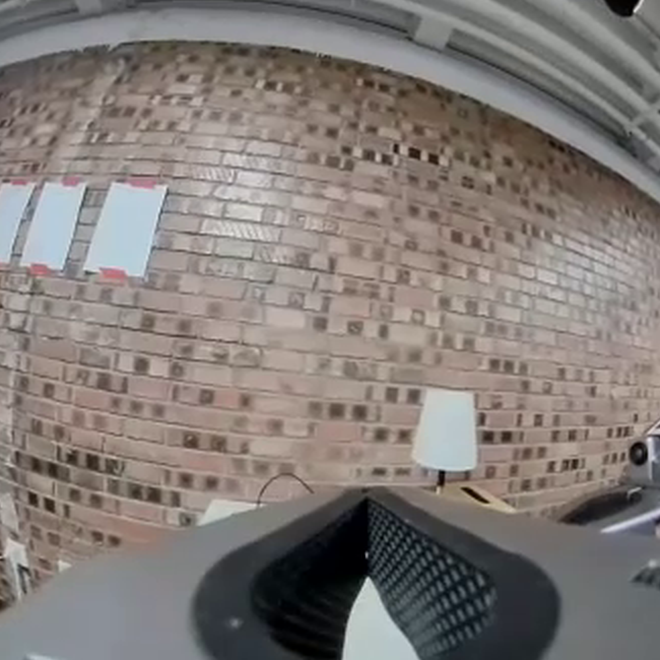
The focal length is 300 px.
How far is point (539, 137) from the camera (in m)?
1.135
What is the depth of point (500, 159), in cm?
106.3
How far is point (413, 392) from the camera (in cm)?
89.3
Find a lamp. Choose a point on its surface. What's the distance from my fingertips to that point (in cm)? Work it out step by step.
Where the fingertips would meet: pixel (377, 475), depth ≈ 11.0 cm
Lamp: pixel (445, 429), depth ≈ 65.3 cm
Ahead = object depth - fingertip depth = 65.3 - 11.0 = 54.3 cm
Right of the fingertips ≈ 19.2 cm
Down from the fingertips ≈ 15.8 cm
Straight-line distance = √(ahead² + right² + down²) = √(54.3² + 19.2² + 15.8²) = 59.7 cm
